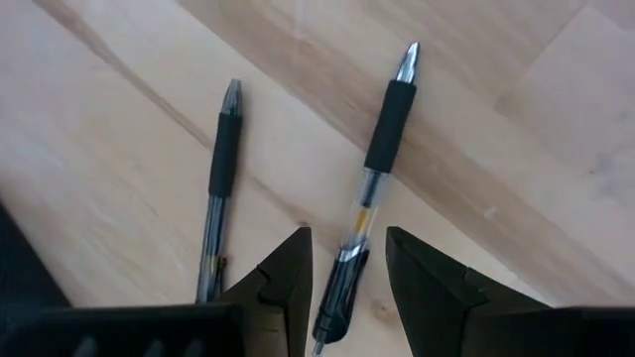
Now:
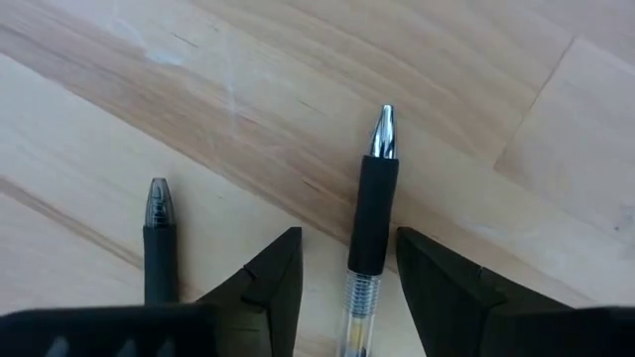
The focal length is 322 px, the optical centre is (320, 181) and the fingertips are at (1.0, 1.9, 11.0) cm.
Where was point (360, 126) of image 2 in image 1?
[391, 59]
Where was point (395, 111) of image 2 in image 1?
[420, 48]
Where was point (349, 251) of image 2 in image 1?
[366, 156]
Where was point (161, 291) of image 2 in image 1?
[223, 170]
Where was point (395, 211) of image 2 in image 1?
[408, 130]
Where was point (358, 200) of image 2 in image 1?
[379, 118]
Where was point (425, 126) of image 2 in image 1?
[442, 64]
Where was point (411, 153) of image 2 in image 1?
[428, 86]
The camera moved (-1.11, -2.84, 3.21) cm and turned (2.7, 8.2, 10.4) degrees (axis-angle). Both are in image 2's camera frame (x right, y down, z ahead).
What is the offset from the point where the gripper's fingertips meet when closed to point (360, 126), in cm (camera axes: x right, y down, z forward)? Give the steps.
Same point in image 1: (391, 59)
Lens distortion: small
Without the rotation = (391, 59) rotated by (-2.7, -8.2, -10.4) degrees = (322, 71)
Disparity in y = 71 - 126 = -55 px
Pixels from centre = 71 - 181 = -110 px
Depth = (focal length * move down - pixels from centre * move ahead) / disparity = (322 * (-2.84) - (-110) * 3.21) / (-55) = (-914.48 - (-353.1)) / (-55) = -561.38 / (-55) = 10.2 cm
Right of the camera = (x - centre x) * depth / focal length = (360 - 320) * 10.2 / 322 = 1.3 cm
Down from the camera = (y - centre y) * depth / focal length = (126 - 181) * 10.2 / 322 = -1.7 cm
From the fingertips = (right, down, depth) - fingertips = (1.3, -1.7, 10.2) - (1.0, 1.9, 11.0) = (0.3, -3.6, -0.8) cm
Between the fingers? no
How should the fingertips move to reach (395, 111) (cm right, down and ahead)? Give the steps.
Same point in image 1: (420, 48)
Lens distortion: small
Without the rotation = (420, 48) rotated by (-2.7, -8.2, -10.4) degrees = (347, 58)
Disparity in y = 58 - 111 = -53 px
Pixels from centre = 58 - 181 = -123 px
Depth = (focal length * move down - pixels from centre * move ahead) / disparity = (322 * (-2.84) - (-123) * 3.21) / (-53) = (-914.48 - (-394.83)) / (-53) = -519.65 / (-53) = 9.8 cm
Right of the camera = (x - centre x) * depth / focal length = (395 - 320) * 9.8 / 322 = 2.3 cm
Down from the camera = (y - centre y) * depth / focal length = (111 - 181) * 9.8 / 322 = -2.1 cm
From the fingertips = (right, down, depth) - fingertips = (2.3, -2.1, 9.8) - (1.0, 1.9, 11.0) = (1.3, -4.0, -1.2) cm
Between the fingers? no
